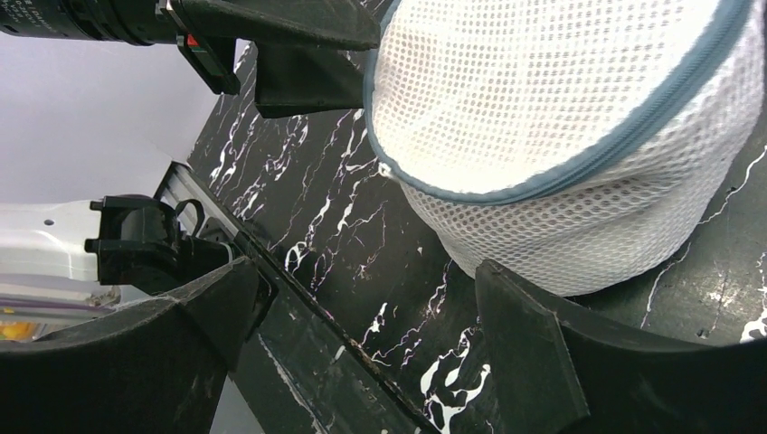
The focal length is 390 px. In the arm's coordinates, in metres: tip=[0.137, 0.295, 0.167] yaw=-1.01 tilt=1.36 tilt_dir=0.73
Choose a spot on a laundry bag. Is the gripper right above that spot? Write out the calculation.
Laundry bag: at (563, 112)
Where the gripper would land: (514, 319)
Gap right in the picture ~ 0.076 m
Gap up in the picture ~ 0.049 m
Picture right, in the arm's axes = (cos(yaw), sin(yaw)) = (cos(-1.01), sin(-1.01)) = (0.532, -0.847)
Picture up, in the arm's axes = (-sin(yaw), cos(yaw)) = (0.847, 0.532)
Move = gap right * picture right + gap up * picture up = 0.076 * (0.532, -0.847) + 0.049 * (0.847, 0.532) = (0.082, -0.038) m
Target = tip + move = (0.137, 0.295) + (0.082, -0.038) = (0.219, 0.257) m
Length of the move = sqrt(0.082**2 + (-0.038)**2) = 0.090 m
Lined up (within 0.02 m)? 0.090 >= 0.02, so no
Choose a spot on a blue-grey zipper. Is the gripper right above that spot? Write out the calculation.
Blue-grey zipper: at (695, 68)
Where the gripper would land: (514, 319)
Gap right in the picture ~ 0.116 m
Gap up in the picture ~ 0.047 m
Picture right, in the arm's axes = (cos(yaw), sin(yaw)) = (cos(-1.01), sin(-1.01)) = (0.532, -0.847)
Picture up, in the arm's axes = (-sin(yaw), cos(yaw)) = (0.847, 0.532)
Move = gap right * picture right + gap up * picture up = 0.116 * (0.532, -0.847) + 0.047 * (0.847, 0.532) = (0.102, -0.073) m
Target = tip + move = (0.137, 0.295) + (0.102, -0.073) = (0.239, 0.222) m
Length of the move = sqrt(0.102**2 + (-0.073)**2) = 0.125 m
Lined up (within 0.02 m)? 0.125 >= 0.02, so no
